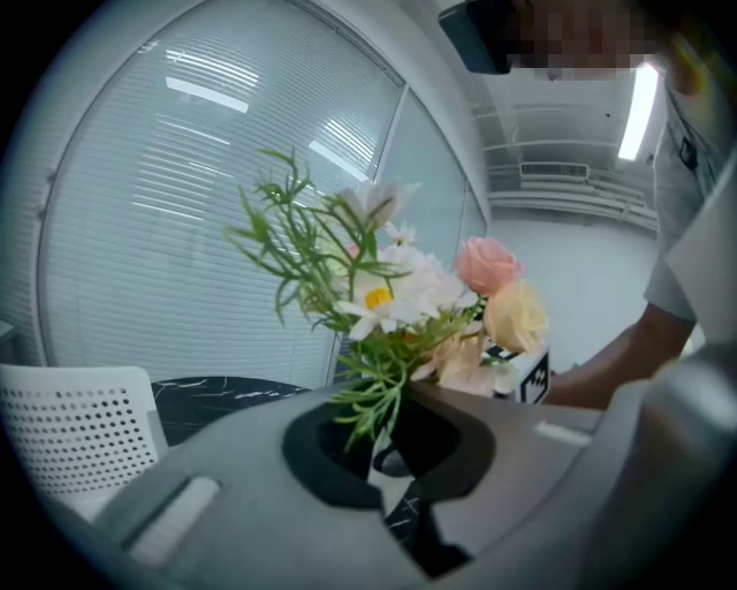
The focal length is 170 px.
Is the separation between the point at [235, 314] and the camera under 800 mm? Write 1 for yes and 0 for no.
1
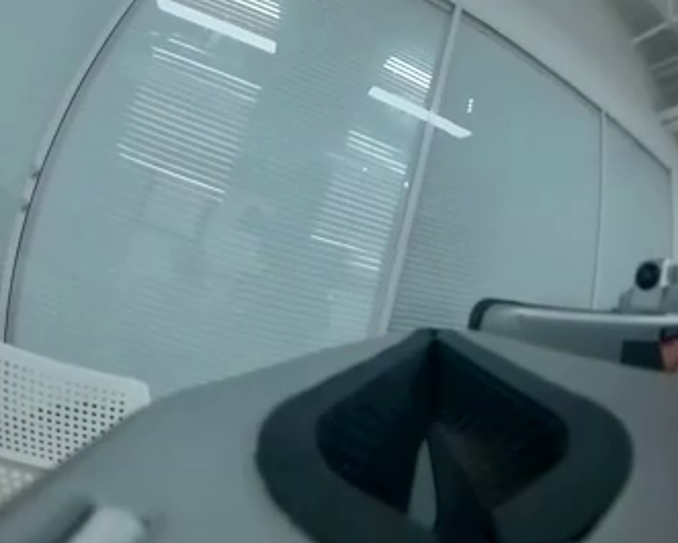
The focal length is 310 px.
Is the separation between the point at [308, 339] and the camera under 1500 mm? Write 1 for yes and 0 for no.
1
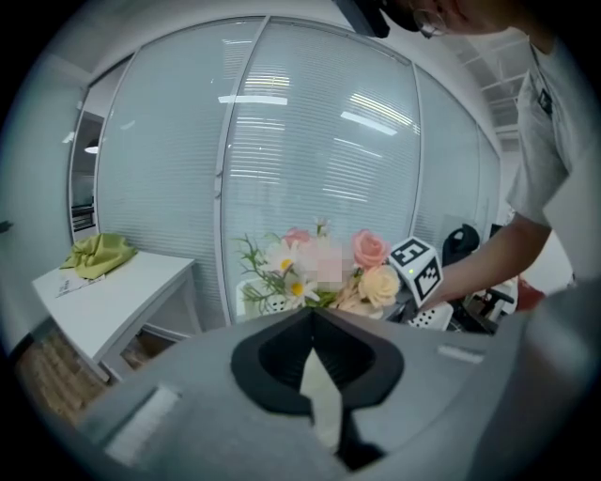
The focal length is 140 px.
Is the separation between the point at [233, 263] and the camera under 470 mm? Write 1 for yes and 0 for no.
0
